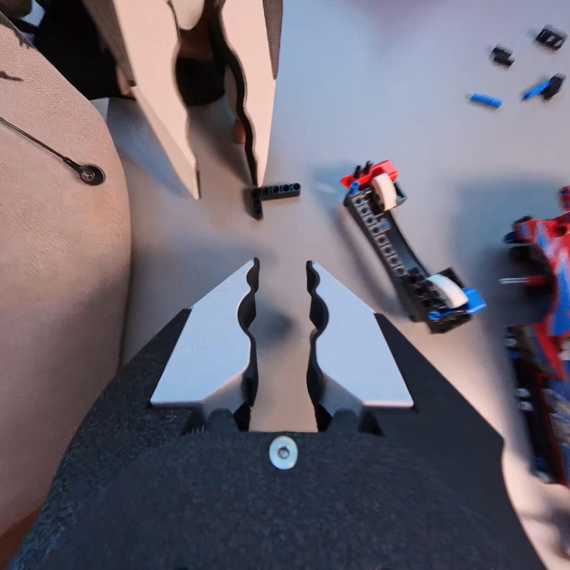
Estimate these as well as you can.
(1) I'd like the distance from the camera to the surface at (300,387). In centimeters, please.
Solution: From the viewpoint of this photo, the surface at (300,387) is 16.3 centimeters away.
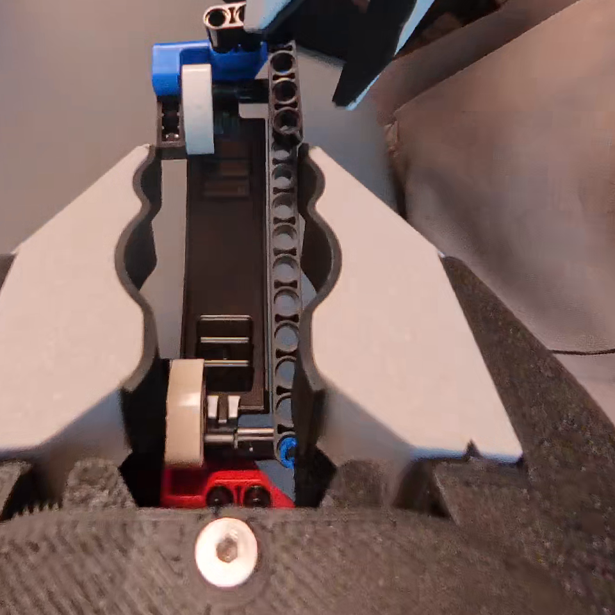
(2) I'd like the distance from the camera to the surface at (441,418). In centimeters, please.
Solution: From the viewpoint of this photo, the surface at (441,418) is 7.5 centimeters away.
